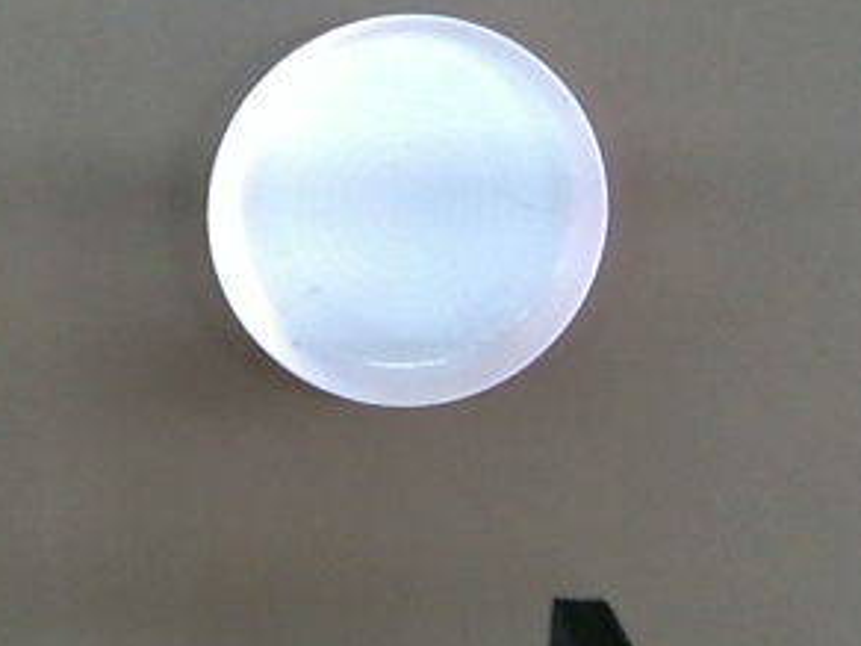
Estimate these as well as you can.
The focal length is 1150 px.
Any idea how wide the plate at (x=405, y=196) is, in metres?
Around 0.186 meters

